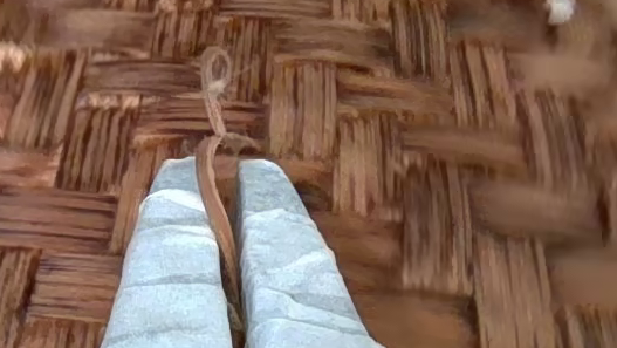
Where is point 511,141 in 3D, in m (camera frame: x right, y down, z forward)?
(0.037, -0.006, 0.155)

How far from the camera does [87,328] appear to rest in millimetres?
126

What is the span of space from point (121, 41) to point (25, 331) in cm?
6.6

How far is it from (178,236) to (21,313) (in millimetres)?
40

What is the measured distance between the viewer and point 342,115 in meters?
0.154

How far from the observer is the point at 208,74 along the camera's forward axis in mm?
156

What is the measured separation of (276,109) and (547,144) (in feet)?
0.168

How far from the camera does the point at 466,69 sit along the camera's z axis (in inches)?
6.40

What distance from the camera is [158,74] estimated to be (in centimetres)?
15.4

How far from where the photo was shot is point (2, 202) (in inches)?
5.33

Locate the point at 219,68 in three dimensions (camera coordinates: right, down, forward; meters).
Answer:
(-0.019, -0.022, 0.157)

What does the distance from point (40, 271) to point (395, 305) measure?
0.063 meters

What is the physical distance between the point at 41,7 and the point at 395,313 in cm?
9.9

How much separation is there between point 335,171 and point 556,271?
0.137ft

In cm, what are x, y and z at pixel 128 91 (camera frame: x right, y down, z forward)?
(-3.7, -1.7, 15.1)

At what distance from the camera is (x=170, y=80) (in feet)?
0.505

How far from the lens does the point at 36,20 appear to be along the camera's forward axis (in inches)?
6.25

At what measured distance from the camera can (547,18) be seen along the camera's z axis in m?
0.171
